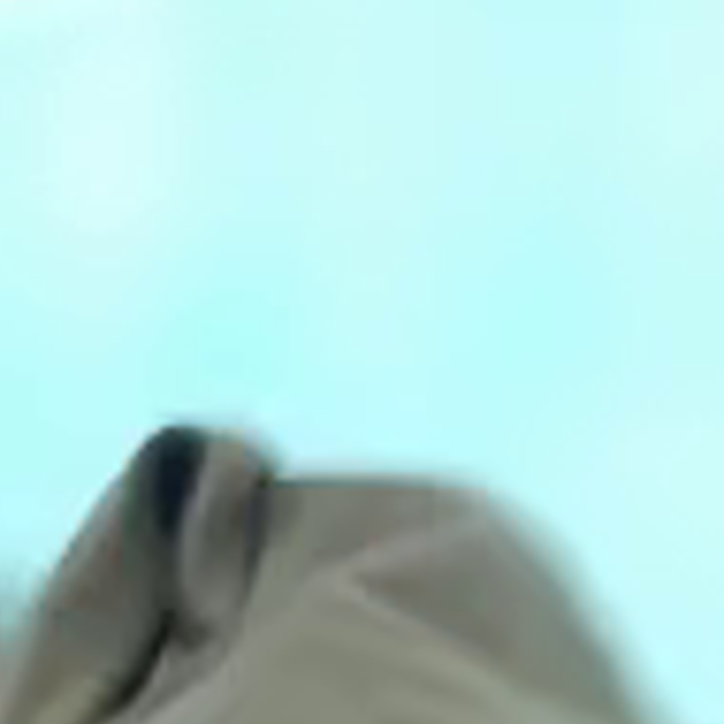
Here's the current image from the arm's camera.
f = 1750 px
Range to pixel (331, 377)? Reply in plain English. I'd estimate 16.7 in.
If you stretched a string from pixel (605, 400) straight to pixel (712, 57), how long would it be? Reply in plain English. My estimate is 3.0 in.
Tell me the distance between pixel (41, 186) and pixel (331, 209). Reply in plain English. Around 3.5 in.
